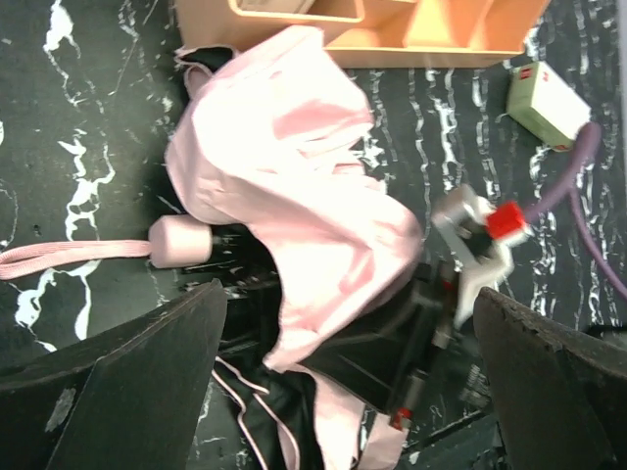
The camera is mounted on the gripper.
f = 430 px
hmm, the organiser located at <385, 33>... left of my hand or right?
Right
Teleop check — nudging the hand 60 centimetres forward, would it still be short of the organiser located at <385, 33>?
No
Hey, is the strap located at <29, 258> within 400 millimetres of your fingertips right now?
Yes
